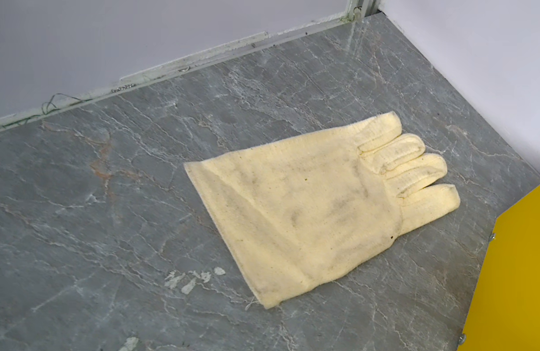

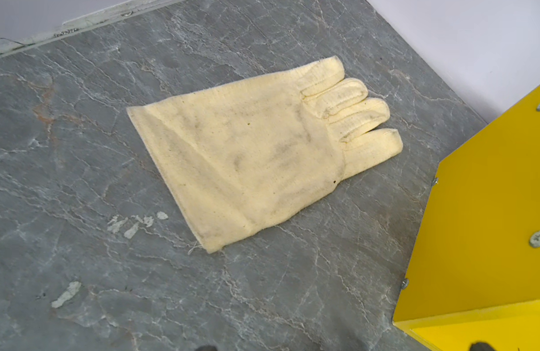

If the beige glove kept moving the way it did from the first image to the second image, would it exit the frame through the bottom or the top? The top.
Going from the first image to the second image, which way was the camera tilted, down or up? Down.
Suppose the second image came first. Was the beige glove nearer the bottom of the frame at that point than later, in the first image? No.
